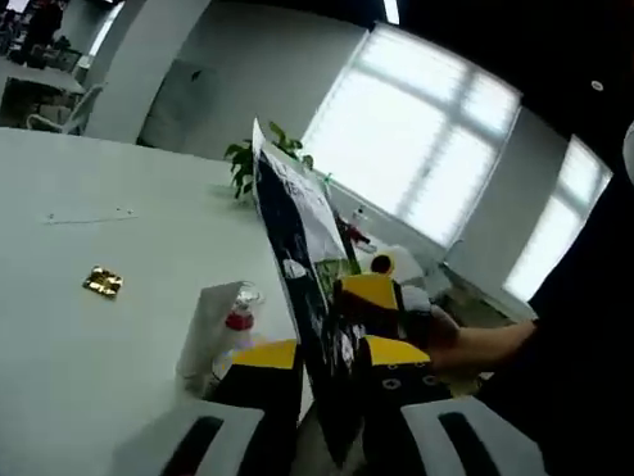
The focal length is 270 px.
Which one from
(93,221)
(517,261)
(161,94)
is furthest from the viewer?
(161,94)

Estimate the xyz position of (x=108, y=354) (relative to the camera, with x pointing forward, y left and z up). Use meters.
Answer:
(0.262, 0.281, -0.165)

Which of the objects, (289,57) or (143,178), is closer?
(143,178)

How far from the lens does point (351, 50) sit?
2.30 m

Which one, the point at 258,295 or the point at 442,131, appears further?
the point at 442,131

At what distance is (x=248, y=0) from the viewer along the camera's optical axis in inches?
98.14

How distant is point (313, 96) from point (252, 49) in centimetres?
107.8

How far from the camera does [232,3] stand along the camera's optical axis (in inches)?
100.26

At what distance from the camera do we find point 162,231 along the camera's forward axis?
607 mm

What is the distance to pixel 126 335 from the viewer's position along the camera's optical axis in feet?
1.02

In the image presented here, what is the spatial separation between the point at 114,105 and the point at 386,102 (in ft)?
9.26

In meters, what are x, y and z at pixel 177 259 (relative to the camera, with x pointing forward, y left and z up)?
(0.551, 0.311, -0.053)

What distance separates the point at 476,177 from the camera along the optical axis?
2.17 m

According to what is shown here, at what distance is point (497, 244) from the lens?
84.56 inches

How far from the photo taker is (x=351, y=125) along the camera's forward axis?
96.34 inches

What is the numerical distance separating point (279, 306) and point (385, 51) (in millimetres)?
2709

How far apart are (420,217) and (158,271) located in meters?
2.30
